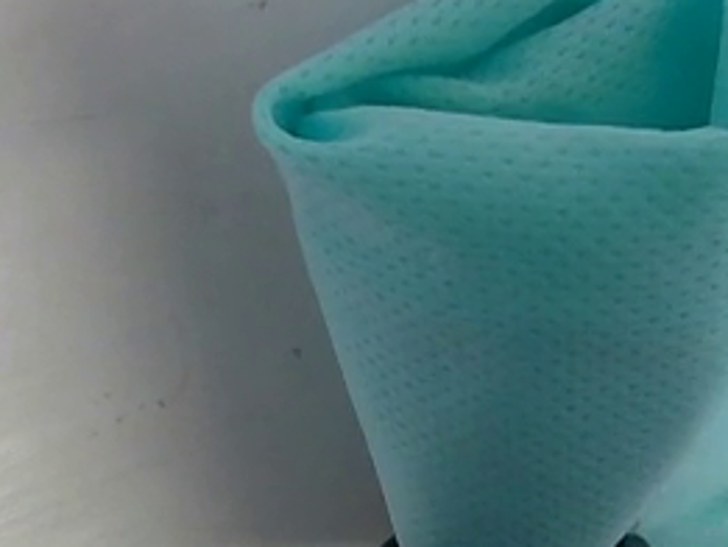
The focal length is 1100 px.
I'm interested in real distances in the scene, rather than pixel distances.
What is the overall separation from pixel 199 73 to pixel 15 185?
0.02 metres

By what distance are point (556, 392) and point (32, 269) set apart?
53mm

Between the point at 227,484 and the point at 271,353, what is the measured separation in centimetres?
2.0

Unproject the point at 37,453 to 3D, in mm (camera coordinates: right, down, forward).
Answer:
(-35, 20, 125)

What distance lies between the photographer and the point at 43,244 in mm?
112

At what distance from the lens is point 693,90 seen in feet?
0.37

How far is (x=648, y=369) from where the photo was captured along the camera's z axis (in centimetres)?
11.0

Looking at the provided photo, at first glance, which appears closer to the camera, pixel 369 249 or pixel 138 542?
pixel 369 249

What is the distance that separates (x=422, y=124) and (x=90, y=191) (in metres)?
0.03

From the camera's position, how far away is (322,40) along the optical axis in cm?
10.8

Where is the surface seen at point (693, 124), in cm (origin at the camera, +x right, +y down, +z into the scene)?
(3.5, -1.6, 11.6)

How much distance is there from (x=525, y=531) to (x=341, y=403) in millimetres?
27

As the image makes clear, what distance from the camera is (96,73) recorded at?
10.5 centimetres

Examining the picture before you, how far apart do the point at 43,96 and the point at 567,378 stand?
55mm

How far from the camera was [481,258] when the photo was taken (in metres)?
0.10

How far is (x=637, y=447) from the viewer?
0.383 feet

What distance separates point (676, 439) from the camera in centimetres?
11.9

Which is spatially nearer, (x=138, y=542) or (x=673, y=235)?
(x=673, y=235)

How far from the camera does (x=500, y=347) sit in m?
0.11

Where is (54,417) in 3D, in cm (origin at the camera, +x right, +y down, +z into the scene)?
(-3.3, 1.6, 12.3)
